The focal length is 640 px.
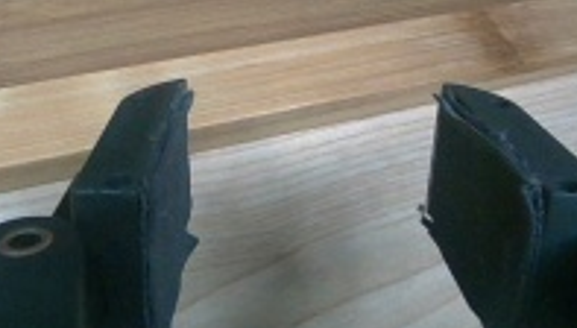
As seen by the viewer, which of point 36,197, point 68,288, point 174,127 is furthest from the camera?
point 36,197

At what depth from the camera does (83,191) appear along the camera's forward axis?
0.236 feet

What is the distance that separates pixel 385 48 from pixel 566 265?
0.290 ft

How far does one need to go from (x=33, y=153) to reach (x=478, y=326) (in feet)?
0.316

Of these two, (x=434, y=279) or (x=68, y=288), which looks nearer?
(x=68, y=288)

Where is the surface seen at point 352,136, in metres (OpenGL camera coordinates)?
(0.015, 0.007, -0.153)

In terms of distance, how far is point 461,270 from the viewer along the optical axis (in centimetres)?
9.6

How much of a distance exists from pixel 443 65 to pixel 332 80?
29mm

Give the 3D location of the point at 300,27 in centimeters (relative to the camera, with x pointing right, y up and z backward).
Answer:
(0.3, 3.6, -16.4)

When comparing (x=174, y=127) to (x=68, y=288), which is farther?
(x=174, y=127)

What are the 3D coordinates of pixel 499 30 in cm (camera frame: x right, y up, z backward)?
(5.4, 3.5, -16.6)

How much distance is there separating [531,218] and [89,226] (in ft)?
0.169

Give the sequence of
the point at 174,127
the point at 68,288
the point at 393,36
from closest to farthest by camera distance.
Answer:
the point at 68,288
the point at 174,127
the point at 393,36

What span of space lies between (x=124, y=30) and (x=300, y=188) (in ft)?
0.193

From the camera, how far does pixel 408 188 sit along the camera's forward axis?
0.147 metres

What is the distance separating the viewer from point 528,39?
0.166 metres

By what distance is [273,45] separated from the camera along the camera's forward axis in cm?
15.1

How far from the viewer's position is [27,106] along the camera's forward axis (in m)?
0.132

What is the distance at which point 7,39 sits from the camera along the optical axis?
0.147 metres

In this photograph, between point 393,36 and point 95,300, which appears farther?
point 393,36

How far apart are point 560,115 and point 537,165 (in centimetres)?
9.6

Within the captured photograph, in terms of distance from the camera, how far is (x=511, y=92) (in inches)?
6.62

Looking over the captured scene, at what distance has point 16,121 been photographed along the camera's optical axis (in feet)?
0.427
